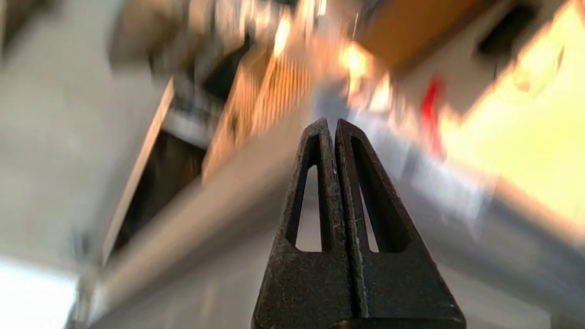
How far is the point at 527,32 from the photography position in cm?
53.5

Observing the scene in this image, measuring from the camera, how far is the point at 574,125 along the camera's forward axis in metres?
0.430

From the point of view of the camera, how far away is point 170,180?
1036mm

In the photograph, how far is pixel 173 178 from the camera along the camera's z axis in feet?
3.422

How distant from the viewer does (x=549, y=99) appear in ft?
1.544

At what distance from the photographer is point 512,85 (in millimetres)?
519

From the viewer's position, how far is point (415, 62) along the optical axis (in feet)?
2.211

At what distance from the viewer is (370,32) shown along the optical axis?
0.617 meters

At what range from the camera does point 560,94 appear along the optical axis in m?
0.459
